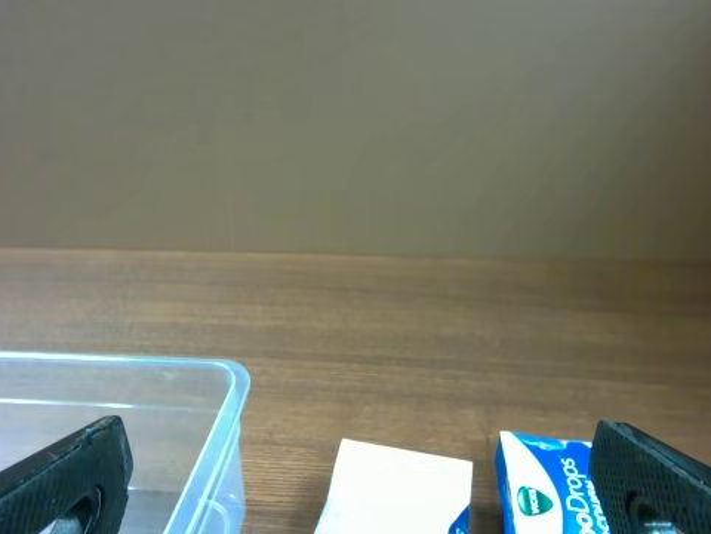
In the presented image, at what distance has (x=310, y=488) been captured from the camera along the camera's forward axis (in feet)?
1.014

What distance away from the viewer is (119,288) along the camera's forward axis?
22.27 inches

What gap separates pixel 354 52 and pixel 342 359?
0.336 meters

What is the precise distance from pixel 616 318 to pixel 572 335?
0.227ft

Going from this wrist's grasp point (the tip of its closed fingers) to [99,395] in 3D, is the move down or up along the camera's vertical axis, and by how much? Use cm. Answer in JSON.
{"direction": "down", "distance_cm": 4.6}

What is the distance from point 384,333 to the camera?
0.470 metres

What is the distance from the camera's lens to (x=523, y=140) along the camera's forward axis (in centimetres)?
55.6

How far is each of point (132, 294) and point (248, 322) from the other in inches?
6.13

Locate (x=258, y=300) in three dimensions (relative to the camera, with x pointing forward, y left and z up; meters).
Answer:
(0.534, 0.106, -0.037)

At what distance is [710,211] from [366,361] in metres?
0.476

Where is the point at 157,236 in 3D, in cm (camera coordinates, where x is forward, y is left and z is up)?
(65.5, 26.5, 4.1)

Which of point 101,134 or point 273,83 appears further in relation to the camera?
point 101,134

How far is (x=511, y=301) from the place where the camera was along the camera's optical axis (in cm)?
52.1

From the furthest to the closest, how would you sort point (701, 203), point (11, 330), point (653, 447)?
1. point (701, 203)
2. point (11, 330)
3. point (653, 447)

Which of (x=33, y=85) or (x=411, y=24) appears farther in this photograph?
(x=33, y=85)

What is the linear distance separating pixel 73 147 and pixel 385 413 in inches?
20.41

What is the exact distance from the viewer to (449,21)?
0.508 metres

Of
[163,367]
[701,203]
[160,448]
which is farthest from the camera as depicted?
[701,203]

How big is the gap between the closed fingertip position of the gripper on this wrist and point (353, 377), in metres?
0.320

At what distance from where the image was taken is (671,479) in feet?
0.231

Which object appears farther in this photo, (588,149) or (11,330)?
(588,149)

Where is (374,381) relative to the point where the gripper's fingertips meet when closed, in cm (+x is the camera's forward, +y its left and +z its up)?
(31.0, -1.3, -6.2)

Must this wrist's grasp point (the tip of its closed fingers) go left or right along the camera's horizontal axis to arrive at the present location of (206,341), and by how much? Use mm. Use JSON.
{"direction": "left", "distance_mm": 145}

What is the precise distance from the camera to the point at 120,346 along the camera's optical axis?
0.459 metres

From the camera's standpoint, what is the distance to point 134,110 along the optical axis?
583 millimetres

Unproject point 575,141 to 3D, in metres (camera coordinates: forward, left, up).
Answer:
(0.550, -0.258, 0.146)

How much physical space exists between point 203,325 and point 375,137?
0.288 meters
